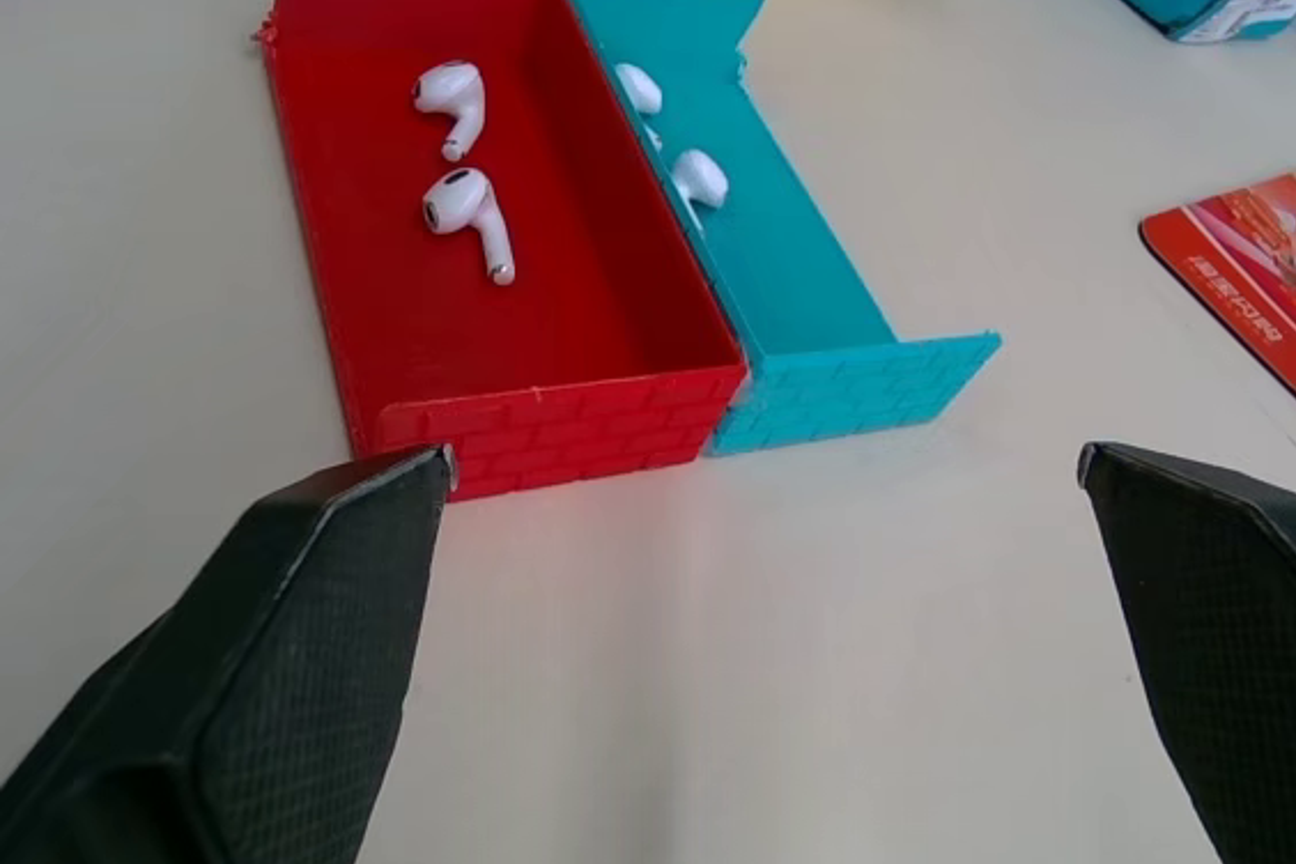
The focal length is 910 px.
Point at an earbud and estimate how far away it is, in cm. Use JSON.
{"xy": [463, 198], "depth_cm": 22.8}
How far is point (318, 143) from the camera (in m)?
0.238
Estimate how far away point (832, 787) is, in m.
0.186
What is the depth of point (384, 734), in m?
0.080
